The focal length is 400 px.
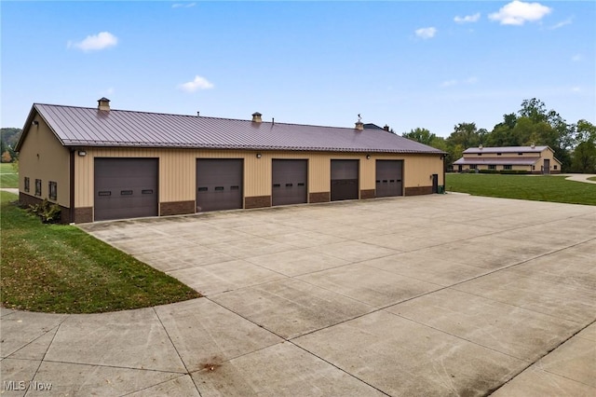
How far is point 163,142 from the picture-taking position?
1892cm

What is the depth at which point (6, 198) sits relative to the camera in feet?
89.4

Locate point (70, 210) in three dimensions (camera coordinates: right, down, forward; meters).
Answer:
(-9.39, 0.48, 16.52)

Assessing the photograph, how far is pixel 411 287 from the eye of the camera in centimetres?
845

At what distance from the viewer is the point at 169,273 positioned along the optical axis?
9414 mm

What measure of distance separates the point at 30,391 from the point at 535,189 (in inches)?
1660

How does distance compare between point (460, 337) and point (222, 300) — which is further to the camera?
point (222, 300)

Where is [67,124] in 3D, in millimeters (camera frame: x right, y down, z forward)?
(-10572, -3396, 18359)

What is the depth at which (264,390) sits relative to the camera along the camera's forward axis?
4516 mm

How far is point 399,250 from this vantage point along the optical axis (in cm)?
1212

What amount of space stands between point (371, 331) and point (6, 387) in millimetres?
4723

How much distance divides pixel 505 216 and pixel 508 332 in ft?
50.5

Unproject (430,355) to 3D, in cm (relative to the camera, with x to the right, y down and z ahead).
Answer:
(179, 212, 541)

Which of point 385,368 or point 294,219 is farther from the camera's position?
point 294,219

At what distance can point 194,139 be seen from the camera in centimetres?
2045

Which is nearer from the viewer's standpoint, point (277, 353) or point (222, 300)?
point (277, 353)

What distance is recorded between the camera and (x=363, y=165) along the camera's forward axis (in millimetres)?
27391

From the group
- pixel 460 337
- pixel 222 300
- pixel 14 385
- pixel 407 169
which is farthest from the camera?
pixel 407 169

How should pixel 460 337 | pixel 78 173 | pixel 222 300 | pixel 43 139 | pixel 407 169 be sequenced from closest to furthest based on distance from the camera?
pixel 460 337
pixel 222 300
pixel 78 173
pixel 43 139
pixel 407 169

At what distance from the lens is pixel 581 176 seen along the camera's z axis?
64438 mm

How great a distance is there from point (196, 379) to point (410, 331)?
3288mm

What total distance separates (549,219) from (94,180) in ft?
68.3

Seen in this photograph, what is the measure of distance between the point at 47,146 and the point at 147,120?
5093 millimetres
